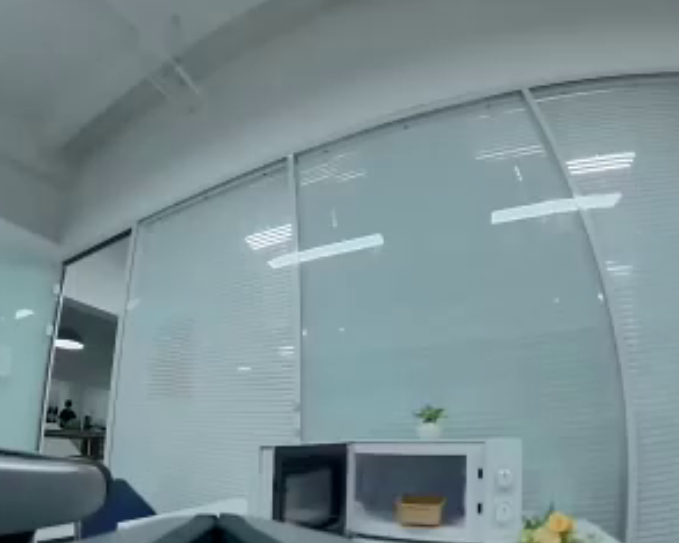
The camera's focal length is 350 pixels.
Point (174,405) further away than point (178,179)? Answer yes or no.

no

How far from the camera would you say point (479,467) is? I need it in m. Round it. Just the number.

0.7

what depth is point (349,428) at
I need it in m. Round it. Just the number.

1.2

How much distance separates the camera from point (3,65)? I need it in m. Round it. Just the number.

1.7

